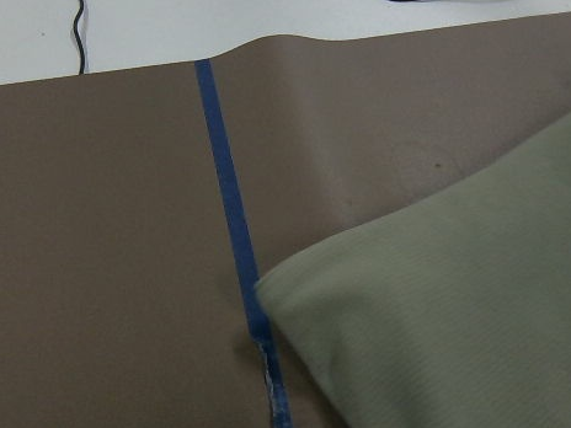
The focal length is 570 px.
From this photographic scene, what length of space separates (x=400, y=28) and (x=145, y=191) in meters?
0.36

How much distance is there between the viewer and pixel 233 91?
1.184 ft

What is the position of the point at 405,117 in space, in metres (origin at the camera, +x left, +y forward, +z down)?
(-0.074, 0.352, -0.059)

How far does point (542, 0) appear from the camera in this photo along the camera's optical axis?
0.60 meters

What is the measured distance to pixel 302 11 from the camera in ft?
1.89

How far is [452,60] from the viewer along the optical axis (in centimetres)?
38.1

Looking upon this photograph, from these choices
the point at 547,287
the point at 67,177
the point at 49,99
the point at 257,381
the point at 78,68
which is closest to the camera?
the point at 257,381

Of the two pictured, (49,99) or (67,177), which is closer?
(67,177)

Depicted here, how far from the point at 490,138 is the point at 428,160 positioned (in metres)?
0.04

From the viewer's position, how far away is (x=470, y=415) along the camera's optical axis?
0.25 m

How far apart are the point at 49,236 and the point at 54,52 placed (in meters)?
0.29

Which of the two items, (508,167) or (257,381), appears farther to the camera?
(508,167)

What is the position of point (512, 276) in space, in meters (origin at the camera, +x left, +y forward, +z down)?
(-0.116, 0.290, 0.032)

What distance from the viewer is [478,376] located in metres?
0.26

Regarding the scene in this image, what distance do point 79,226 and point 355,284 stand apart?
0.483 ft

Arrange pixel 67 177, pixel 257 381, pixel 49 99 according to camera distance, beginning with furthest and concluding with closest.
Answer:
pixel 49 99 > pixel 67 177 > pixel 257 381

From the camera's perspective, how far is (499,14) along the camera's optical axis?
585 mm

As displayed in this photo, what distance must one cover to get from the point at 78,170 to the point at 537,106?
0.921ft

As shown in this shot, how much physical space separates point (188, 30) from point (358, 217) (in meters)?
0.33

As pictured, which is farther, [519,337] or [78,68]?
[78,68]

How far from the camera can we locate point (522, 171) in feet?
1.08

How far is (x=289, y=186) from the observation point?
0.32 meters

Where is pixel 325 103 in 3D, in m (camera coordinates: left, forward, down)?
(-0.025, 0.357, -0.069)
